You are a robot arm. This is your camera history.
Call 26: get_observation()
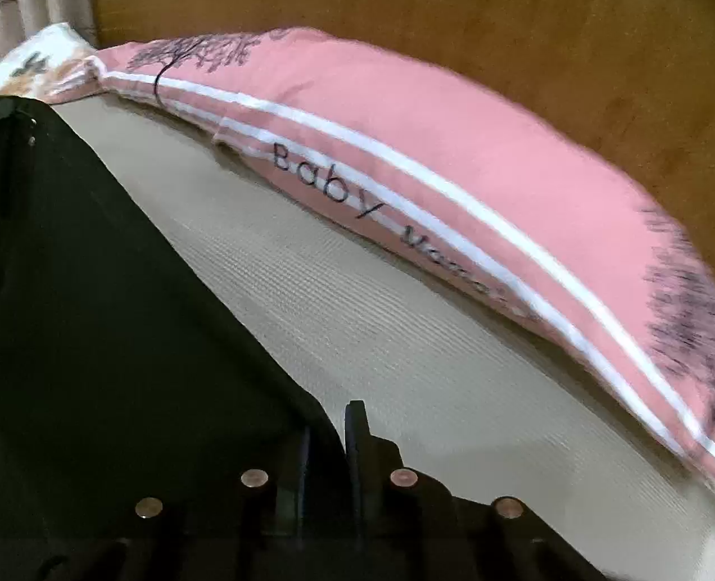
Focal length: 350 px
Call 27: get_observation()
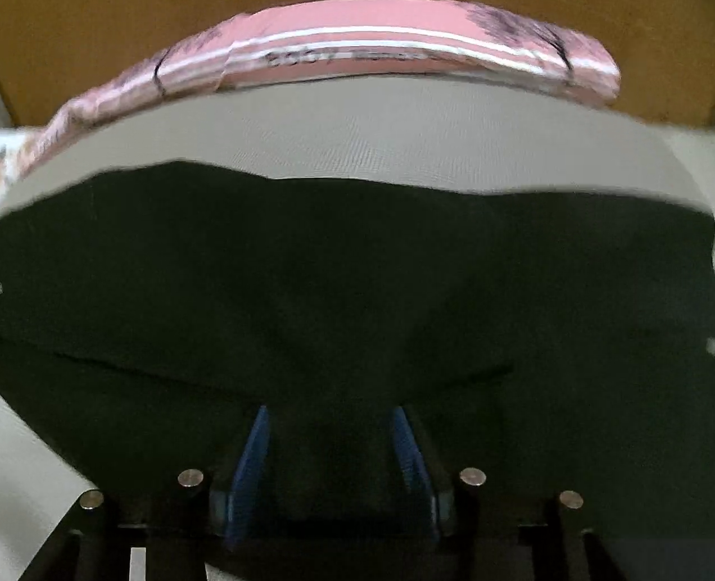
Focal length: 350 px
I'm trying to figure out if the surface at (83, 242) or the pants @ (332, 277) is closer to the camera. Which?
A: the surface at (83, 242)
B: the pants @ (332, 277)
B
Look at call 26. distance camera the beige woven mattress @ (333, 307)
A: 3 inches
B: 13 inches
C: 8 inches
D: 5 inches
C
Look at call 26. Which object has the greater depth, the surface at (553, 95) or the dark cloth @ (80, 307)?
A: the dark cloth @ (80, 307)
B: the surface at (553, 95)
B
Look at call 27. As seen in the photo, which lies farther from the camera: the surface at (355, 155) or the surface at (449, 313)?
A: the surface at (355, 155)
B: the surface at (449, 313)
A
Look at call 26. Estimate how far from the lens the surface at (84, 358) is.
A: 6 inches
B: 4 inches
A
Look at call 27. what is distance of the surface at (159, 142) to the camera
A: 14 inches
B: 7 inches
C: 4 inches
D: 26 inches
A
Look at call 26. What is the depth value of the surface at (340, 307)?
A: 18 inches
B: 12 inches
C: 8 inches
C
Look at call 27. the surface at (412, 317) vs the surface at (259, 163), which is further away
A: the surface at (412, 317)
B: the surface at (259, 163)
B
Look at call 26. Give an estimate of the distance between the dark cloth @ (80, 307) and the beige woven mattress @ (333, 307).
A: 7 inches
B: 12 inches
A
